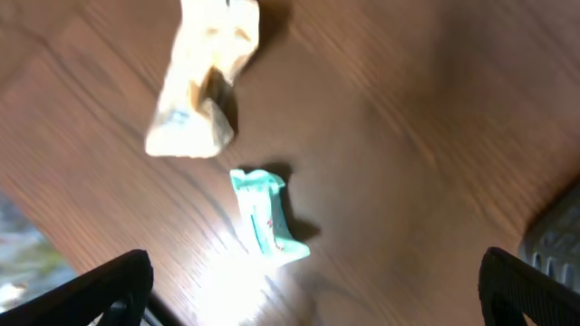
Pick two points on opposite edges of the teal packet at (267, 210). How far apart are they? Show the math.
Actual size ≈ 11.6 cm
Edge pixels: (252, 170), (286, 262)
Size in pixels = √((286 - 252)² + (262 - 170)²) = 98 px
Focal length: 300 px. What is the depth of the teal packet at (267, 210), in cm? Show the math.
Depth = focal length · actual size / size in pixels = 300 · 11.6 / 98 = 35.5 cm
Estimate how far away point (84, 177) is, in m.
0.413
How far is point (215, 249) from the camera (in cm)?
39.4
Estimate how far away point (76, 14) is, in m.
0.419
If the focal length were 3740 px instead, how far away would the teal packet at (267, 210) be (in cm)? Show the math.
Depth = focal length · actual size / size in pixels = 3740 · 11.6 / 98 = 442.7 cm
